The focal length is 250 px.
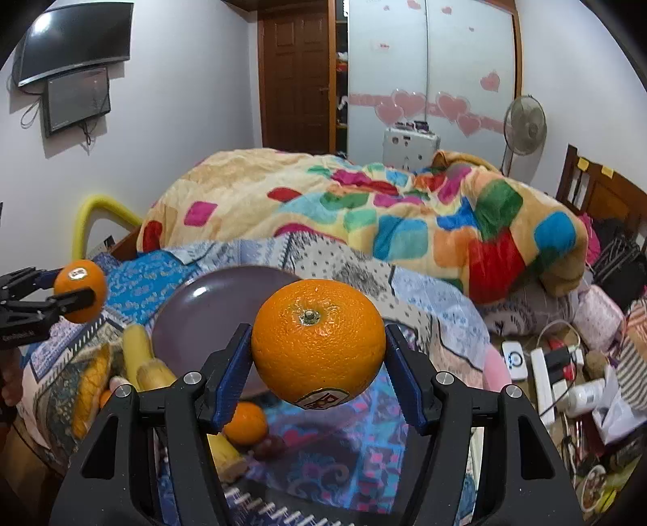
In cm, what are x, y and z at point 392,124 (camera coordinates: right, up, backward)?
(59.1, 112.0, -165.2)

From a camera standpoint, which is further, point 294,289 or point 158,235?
point 158,235

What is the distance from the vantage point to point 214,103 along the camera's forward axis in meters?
1.72

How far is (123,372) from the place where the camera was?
0.20m

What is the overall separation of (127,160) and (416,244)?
1558 mm

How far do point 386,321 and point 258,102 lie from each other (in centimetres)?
284.7

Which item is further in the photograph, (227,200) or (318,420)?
(227,200)

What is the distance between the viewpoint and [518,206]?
1.302 ft

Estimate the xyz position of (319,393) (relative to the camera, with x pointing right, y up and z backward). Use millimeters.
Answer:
(1, -46, -85)

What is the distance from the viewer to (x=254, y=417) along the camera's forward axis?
0.16 m

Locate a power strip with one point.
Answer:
(546, 376)

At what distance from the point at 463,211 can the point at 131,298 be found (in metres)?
0.74

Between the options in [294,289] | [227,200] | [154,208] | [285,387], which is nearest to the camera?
[285,387]

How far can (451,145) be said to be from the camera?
1584 millimetres

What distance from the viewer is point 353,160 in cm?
191.2

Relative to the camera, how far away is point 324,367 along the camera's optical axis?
86mm

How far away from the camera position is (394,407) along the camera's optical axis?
0.615 feet

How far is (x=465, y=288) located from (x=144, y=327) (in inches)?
21.14
